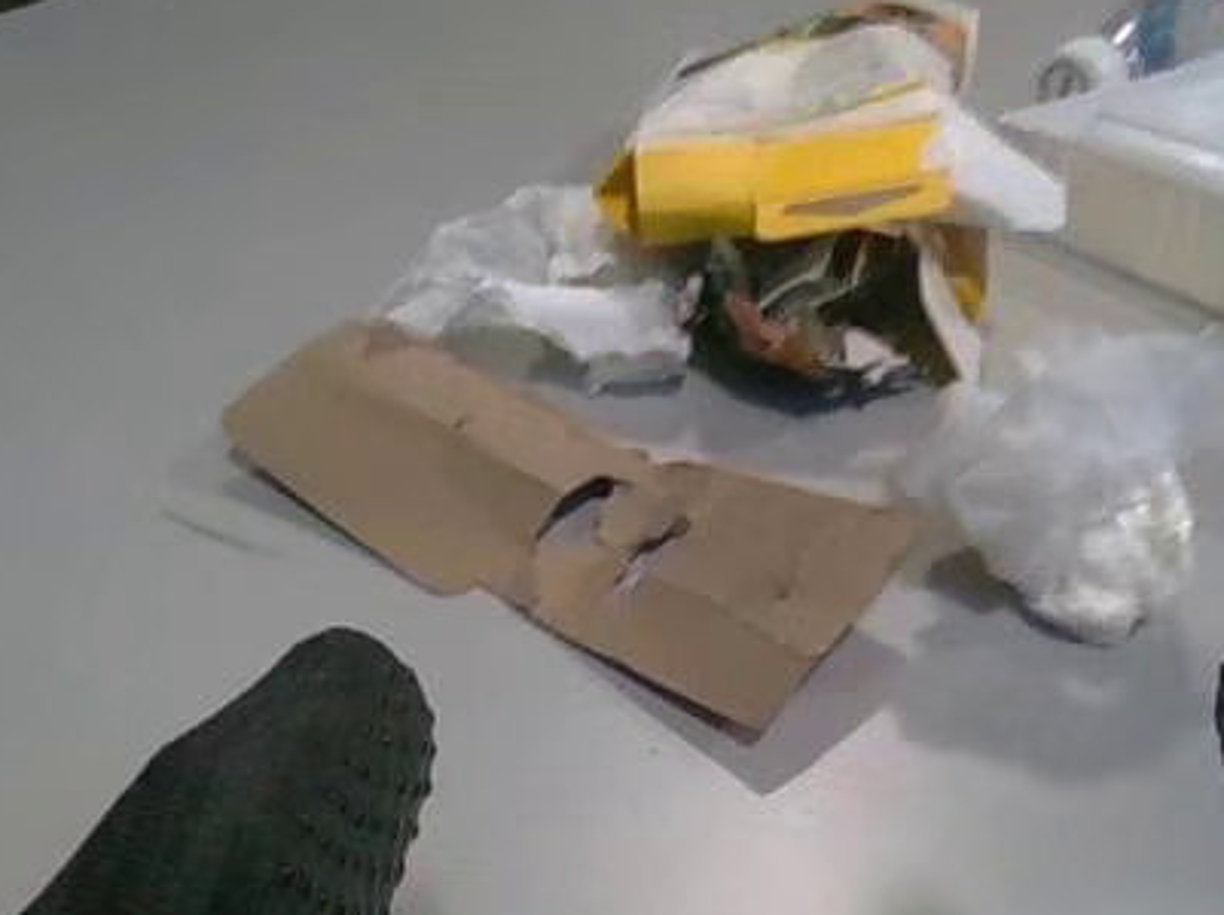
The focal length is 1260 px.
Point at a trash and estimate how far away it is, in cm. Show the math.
Pixel: (538, 260)
Opposite edges: (430, 240), (682, 316)
Apparent size = √((682 − 430)² + (316 − 240)²) = 263 px
Real size ≈ 6.1 cm
Distance = focal length × real size ÷ apparent size = 1260 × 6.1 ÷ 263 = 29.2 cm
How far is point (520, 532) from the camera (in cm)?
25.8
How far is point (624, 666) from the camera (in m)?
0.233
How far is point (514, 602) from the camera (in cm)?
24.7
